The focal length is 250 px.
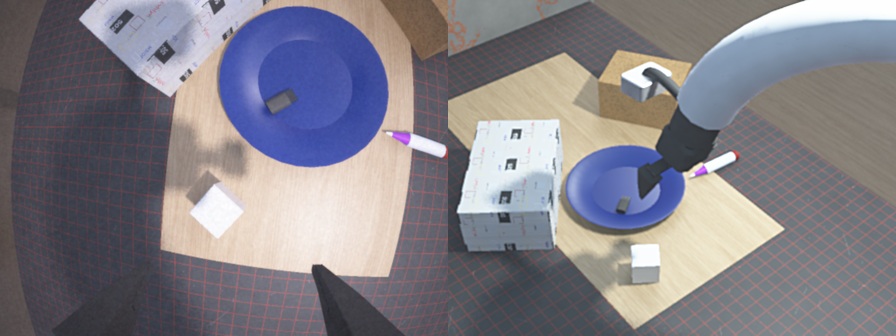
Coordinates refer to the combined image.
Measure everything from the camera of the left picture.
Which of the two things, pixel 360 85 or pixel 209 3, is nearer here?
pixel 209 3

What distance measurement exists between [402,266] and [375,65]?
248mm

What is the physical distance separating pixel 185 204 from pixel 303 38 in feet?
0.783

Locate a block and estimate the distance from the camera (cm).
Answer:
(217, 209), 24.0 cm

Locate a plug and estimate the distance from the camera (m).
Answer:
[281, 101], 0.250 m

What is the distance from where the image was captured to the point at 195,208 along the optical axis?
0.799ft

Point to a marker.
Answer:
(422, 144)

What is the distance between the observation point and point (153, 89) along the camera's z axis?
0.956 ft

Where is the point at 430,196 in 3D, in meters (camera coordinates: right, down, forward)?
(0.255, 0.034, 0.233)

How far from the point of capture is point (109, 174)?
0.996ft

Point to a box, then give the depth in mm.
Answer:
(173, 22), 199 mm

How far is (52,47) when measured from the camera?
326mm

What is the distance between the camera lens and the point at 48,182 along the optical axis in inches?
12.84

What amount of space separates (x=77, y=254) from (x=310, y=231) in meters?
0.330

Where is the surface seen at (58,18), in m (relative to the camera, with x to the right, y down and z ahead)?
(-0.303, -0.271, 0.326)

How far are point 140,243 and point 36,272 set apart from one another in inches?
10.23

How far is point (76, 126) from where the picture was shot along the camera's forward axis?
12.35 inches

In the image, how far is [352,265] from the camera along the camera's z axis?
0.253m

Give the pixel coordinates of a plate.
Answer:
[319,81]

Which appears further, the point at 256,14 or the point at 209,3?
the point at 256,14

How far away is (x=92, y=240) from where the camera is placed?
312mm
